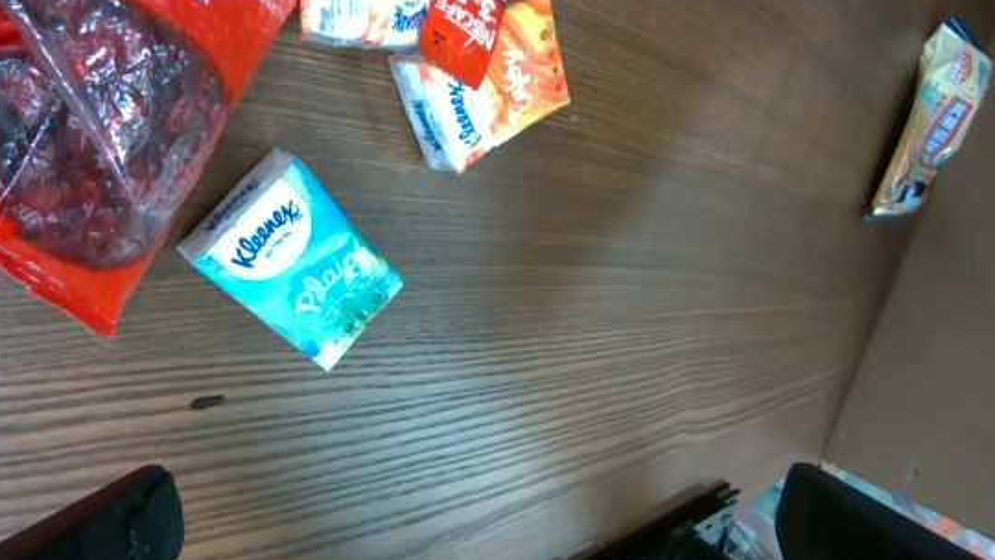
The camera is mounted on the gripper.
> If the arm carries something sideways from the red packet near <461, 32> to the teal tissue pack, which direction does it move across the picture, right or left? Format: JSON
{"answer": "left"}
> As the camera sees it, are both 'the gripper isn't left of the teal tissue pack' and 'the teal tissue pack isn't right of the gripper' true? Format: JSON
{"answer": "yes"}
